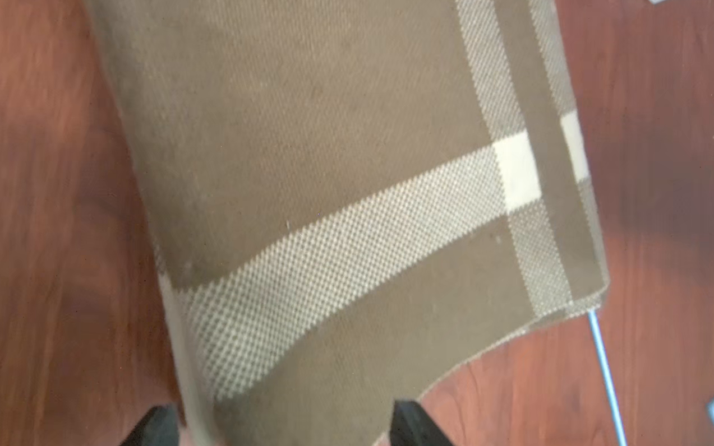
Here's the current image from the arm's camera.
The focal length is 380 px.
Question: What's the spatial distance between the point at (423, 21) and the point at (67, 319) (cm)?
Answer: Approximately 16.9 centimetres.

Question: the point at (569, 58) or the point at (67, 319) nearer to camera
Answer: The nearer one is the point at (67, 319).

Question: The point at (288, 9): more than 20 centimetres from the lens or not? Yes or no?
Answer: no

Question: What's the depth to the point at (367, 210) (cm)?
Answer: That's 14.5 centimetres.

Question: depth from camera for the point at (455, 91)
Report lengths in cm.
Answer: I'd say 17.5 centimetres.

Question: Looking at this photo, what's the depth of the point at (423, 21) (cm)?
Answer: I'd estimate 16.2 centimetres.

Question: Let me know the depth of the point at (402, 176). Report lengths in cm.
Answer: Close to 15.5 centimetres.

